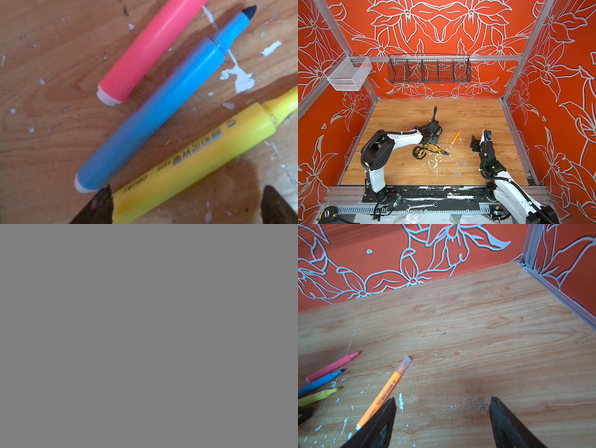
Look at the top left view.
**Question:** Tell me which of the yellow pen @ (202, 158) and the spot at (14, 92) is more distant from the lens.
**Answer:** spot at (14, 92)

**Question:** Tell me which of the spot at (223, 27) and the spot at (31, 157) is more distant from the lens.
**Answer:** spot at (31, 157)

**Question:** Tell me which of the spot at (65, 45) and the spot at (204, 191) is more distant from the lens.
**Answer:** spot at (65, 45)

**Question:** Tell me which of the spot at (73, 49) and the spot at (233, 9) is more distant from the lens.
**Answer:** spot at (73, 49)

